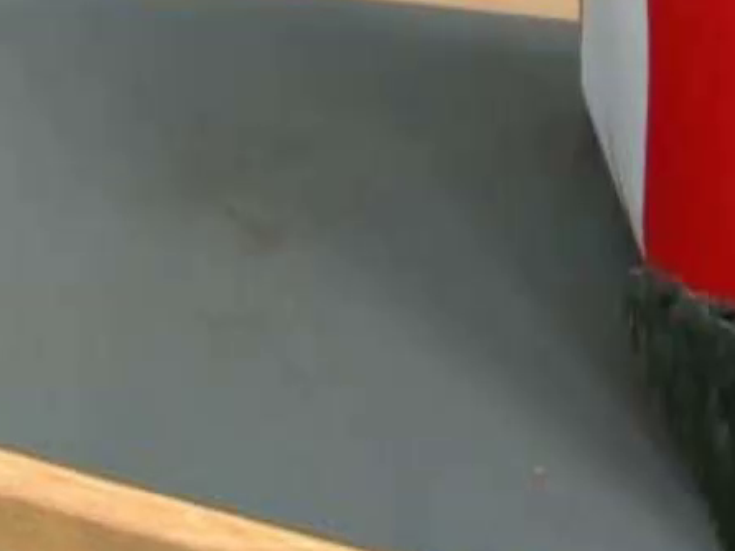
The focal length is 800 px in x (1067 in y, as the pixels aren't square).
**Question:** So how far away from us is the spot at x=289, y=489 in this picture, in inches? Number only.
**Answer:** 9.1

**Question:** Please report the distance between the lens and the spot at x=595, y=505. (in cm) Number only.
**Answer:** 23.9

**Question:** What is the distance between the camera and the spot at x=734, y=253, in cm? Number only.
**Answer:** 22.7

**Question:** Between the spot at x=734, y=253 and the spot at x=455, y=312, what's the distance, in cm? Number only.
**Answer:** 9.7

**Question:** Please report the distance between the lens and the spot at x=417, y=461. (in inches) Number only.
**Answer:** 9.6

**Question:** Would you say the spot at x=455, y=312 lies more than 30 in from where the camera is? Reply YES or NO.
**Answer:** NO

